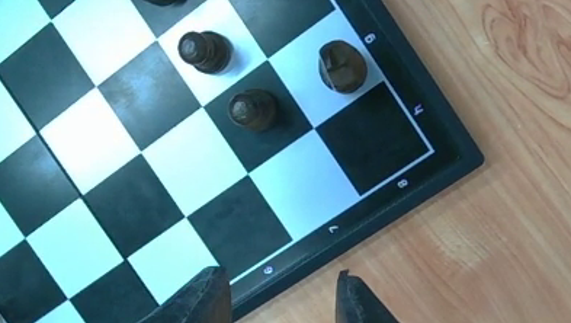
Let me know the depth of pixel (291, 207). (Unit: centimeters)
24.5 centimeters

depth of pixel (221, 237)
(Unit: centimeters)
25.1 centimeters

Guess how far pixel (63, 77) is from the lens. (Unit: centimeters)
25.6 centimeters

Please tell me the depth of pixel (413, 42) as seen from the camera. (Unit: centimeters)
24.7 centimeters

